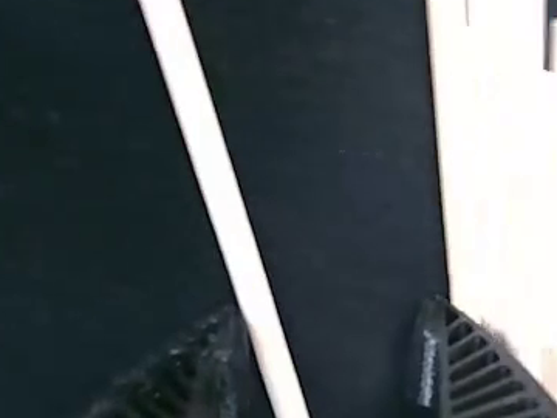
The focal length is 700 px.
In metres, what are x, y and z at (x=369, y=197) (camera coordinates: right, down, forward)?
(0.015, -0.002, 0.116)

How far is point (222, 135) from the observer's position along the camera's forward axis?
11.4 cm

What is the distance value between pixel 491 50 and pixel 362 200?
0.031 meters

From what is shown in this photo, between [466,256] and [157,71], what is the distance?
59mm

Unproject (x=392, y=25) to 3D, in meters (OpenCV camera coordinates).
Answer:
(0.018, -0.028, 0.109)

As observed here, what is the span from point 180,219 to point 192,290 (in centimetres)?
1.3

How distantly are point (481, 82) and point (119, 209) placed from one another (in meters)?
0.062

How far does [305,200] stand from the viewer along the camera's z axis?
0.117 metres

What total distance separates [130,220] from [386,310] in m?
0.046

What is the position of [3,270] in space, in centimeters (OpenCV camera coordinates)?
(-4.7, 1.0, 12.1)

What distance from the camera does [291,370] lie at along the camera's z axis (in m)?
0.124

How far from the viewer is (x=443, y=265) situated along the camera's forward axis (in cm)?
11.9

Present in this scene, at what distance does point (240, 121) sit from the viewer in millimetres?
114

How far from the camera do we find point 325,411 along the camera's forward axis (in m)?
0.126

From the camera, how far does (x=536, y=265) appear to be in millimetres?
118

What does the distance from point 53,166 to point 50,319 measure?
27 millimetres

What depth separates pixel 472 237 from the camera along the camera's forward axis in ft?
0.387

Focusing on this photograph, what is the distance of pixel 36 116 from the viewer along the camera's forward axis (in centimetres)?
11.4
